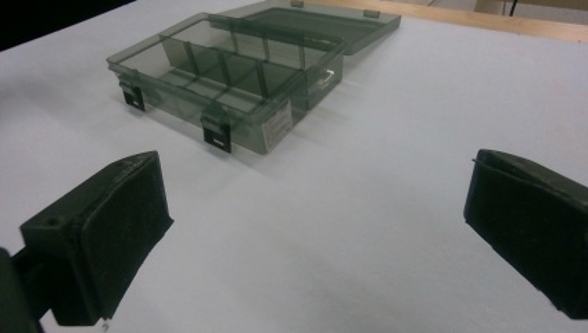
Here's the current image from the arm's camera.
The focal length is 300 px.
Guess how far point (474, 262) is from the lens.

16.1 centimetres.

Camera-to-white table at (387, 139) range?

23.7 centimetres.

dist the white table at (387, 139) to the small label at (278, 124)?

8.7 centimetres.

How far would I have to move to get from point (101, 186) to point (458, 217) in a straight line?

18.5 centimetres.

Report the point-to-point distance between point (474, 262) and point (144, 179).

16.7 centimetres.

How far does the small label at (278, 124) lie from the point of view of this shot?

23.2 centimetres.

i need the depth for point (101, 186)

6.5 centimetres.

